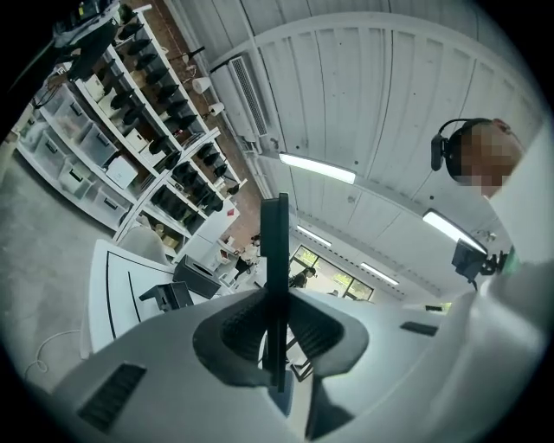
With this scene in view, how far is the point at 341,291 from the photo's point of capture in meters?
4.61

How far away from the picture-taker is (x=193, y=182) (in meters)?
1.68

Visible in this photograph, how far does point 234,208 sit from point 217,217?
1.351 feet

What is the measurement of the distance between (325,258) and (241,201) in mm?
4039

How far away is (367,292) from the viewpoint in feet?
14.03

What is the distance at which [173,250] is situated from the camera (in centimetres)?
204.4

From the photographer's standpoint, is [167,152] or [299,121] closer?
[167,152]

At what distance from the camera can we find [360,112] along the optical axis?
1159 millimetres

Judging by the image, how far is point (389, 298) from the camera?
3.89m

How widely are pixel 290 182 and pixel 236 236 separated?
2.47 m

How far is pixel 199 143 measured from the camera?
1.52 metres

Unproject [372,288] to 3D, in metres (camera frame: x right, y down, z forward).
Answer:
(3.858, 2.681, 4.270)

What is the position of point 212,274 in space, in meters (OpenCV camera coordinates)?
(-0.349, 0.284, 0.639)

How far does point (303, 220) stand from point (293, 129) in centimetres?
279.1

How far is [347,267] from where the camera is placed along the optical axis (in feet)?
15.81

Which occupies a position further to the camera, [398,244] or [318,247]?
[318,247]

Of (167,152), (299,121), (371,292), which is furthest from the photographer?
(371,292)

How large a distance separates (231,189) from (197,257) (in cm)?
158.1

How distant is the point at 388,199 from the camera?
159.3 centimetres

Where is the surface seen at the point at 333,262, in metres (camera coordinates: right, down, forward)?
(2.355, 1.680, 5.080)

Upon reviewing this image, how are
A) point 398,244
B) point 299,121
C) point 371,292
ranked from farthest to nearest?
point 371,292 > point 398,244 > point 299,121

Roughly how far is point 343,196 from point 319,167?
110.2 centimetres

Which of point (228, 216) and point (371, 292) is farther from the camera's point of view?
point (371, 292)
